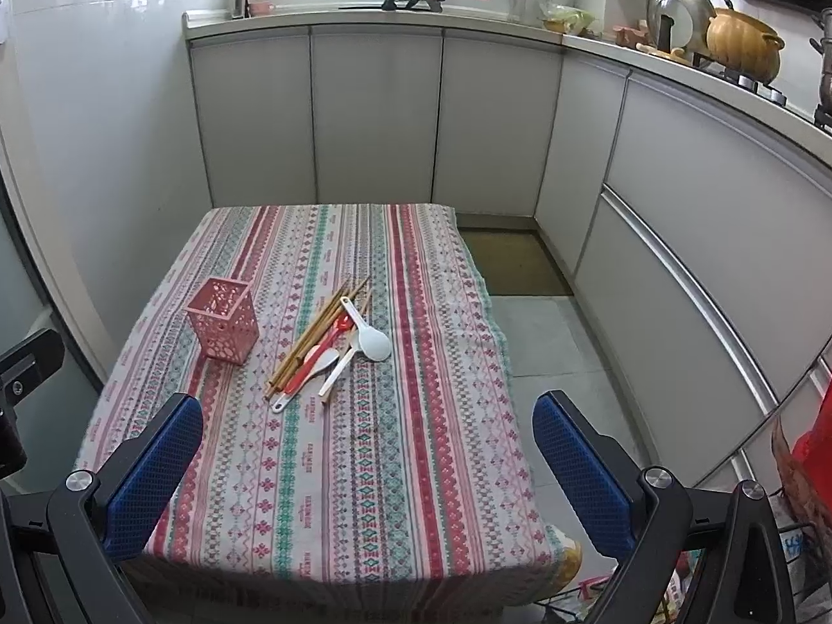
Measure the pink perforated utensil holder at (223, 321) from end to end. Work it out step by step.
Physical span ≈ 12.7 cm
Edge pixels: (214, 277), (229, 362)
Span in the image = √((229 − 214)² + (362 − 277)²) = 86 px
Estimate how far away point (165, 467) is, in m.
0.089
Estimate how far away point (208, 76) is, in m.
1.092
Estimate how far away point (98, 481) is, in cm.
6.8
